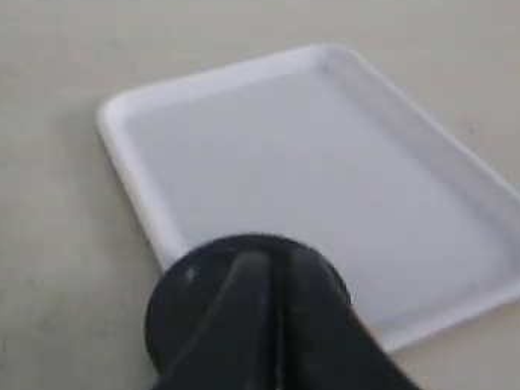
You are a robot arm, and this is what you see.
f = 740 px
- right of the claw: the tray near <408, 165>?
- yes
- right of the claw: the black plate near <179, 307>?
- no
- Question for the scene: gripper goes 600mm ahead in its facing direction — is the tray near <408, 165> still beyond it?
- no
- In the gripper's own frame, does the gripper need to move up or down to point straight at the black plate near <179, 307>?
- The gripper should go down.
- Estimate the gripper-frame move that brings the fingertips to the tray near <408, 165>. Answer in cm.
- You'd move 8cm right, 13cm down and 32cm forward.
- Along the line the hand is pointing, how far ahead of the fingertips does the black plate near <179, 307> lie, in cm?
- 18cm more.
